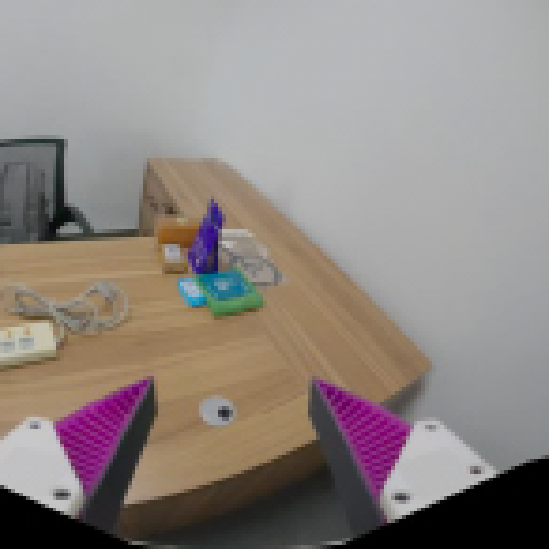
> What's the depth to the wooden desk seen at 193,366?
63.9 cm
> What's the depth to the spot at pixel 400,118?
93.0 cm
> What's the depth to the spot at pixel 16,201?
92.8 cm
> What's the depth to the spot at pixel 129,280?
77.6 cm
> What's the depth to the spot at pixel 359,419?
11.7 cm
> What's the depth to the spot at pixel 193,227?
94.4 cm
